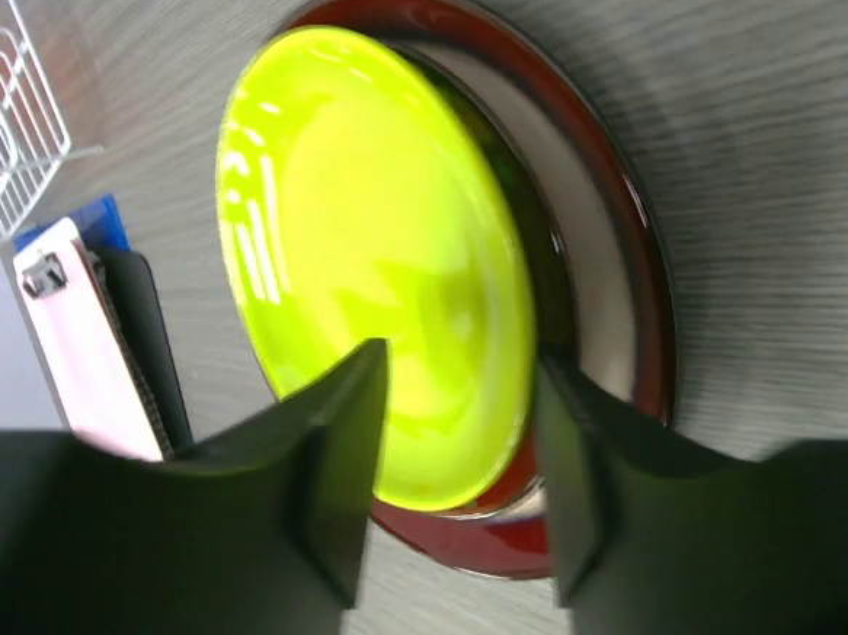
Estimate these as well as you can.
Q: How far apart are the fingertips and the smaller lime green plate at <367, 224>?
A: 4.8 cm
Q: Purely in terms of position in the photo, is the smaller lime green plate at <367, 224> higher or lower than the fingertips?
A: higher
